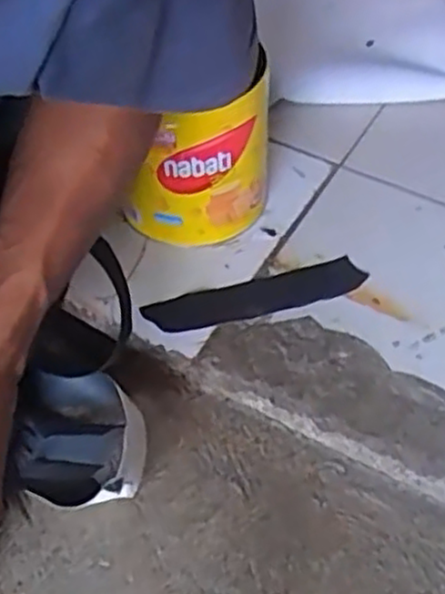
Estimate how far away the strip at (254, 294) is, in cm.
65.8
